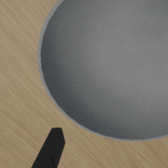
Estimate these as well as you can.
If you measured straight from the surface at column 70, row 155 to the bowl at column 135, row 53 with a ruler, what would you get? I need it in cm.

19.7 cm

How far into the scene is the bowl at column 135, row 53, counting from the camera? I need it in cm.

24.6 cm

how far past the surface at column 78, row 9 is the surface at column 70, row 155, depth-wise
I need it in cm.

14.4 cm

